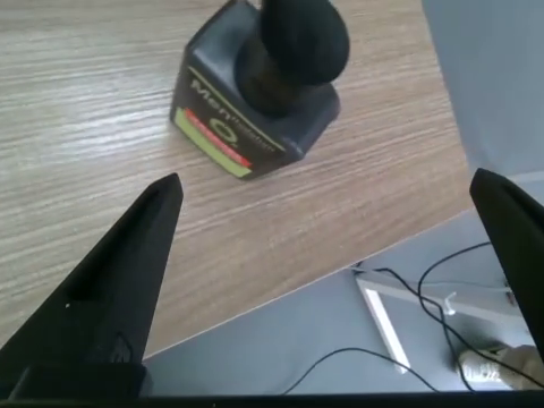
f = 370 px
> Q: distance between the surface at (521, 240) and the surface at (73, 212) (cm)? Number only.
21.2
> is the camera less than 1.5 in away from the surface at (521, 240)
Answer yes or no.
no
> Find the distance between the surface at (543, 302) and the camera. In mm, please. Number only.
81
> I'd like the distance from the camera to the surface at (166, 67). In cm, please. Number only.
23.1
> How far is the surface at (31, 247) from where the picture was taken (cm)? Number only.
20.6
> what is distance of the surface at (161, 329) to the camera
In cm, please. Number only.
22.2
